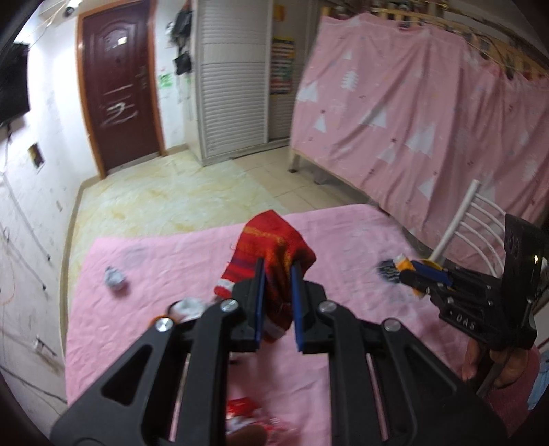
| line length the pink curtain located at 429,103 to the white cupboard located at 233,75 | 1647 mm |
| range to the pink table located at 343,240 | 345 mm |
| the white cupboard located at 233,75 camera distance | 1632 mm |
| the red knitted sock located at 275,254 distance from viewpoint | 121 mm |
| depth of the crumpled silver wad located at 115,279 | 223 mm |
